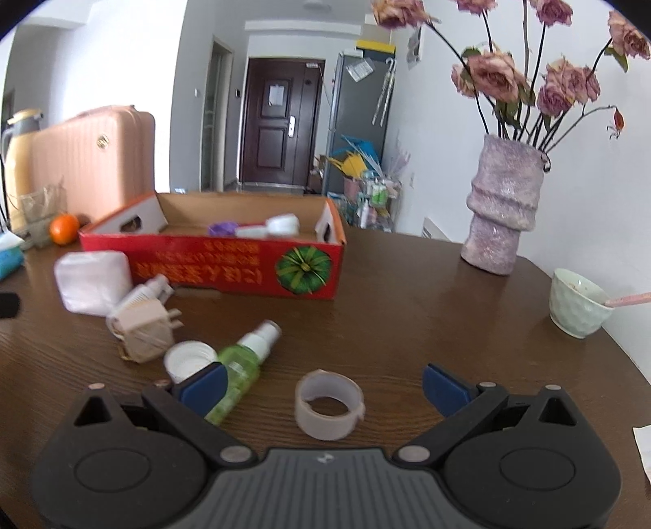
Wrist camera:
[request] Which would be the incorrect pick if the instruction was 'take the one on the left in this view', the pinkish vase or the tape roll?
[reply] The pinkish vase.
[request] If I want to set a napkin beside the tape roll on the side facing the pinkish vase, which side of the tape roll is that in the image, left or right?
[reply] Right.
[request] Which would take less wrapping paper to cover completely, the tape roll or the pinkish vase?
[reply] The tape roll.
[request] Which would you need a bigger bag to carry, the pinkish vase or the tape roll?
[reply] The pinkish vase.
